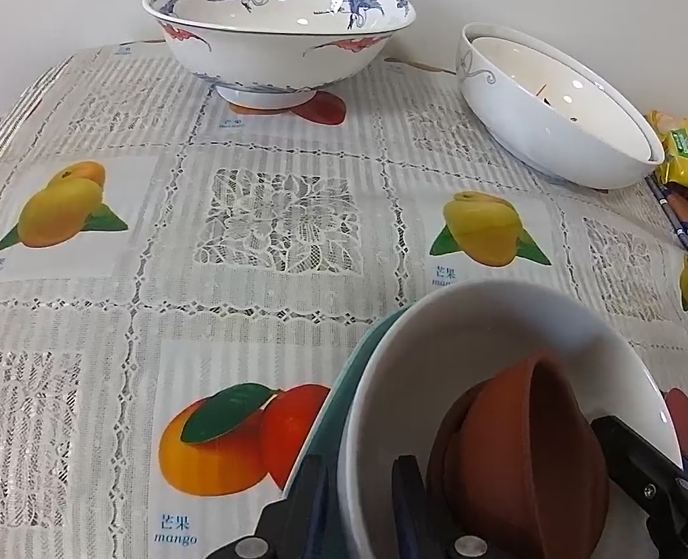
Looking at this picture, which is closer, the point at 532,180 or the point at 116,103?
the point at 116,103

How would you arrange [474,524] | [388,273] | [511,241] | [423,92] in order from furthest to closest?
[423,92]
[511,241]
[388,273]
[474,524]

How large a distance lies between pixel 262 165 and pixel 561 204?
0.698ft

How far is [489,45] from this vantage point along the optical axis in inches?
12.70

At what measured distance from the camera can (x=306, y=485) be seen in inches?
3.39

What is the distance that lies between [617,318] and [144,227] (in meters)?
0.291

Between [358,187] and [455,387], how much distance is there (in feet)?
0.486

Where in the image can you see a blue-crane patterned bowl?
(278, 30)

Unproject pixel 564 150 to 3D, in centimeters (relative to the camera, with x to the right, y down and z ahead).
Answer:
(14.9, -9.7, 25.1)

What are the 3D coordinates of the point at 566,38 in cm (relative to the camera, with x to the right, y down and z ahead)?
(22.8, -27.6, 34.7)

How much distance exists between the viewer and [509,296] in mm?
126

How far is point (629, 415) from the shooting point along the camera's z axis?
121 millimetres

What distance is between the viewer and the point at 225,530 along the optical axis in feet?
0.426

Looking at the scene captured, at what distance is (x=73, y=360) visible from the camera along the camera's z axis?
153mm

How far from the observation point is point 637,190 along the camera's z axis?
351mm

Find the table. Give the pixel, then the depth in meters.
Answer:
(271, 219), 0.215 meters

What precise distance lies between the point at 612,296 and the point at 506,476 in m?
0.229

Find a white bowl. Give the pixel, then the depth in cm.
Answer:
(474, 340), 12.8 cm

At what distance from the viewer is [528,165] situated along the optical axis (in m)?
0.305

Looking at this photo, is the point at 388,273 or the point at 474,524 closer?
the point at 474,524
